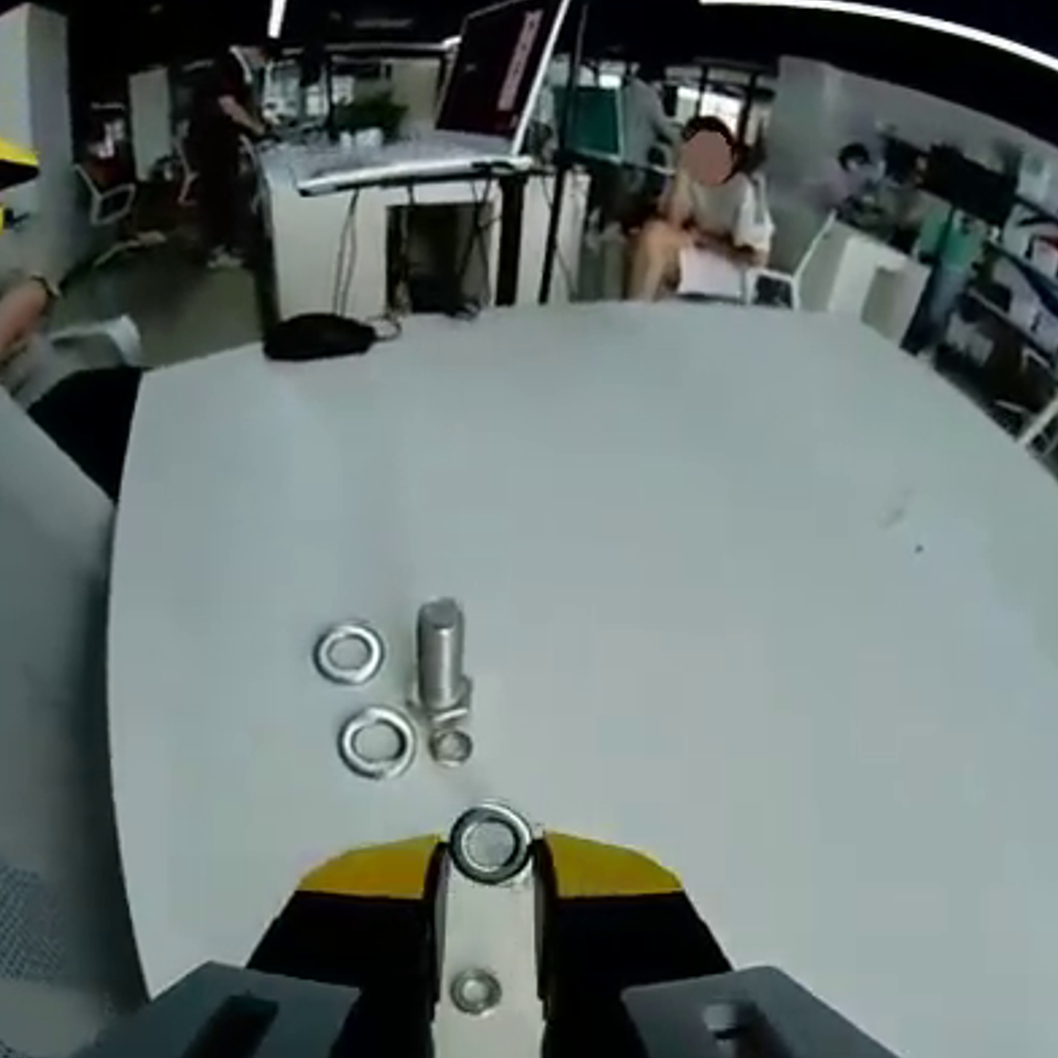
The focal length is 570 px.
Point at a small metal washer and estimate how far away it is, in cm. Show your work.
Position in the image: (354, 632)
Edges: (314, 653), (384, 653)
Apparent size = 384 - 314 = 70 px
True size ≈ 3.7 cm
Distance from the camera = focal length × true size / apparent size = 570 × 3.7 / 70 = 30.1 cm
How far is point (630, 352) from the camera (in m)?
0.554
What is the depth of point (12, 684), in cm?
23.7
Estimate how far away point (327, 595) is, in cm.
31.7
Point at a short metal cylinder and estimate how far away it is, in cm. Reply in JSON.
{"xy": [438, 619], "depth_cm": 22.2}
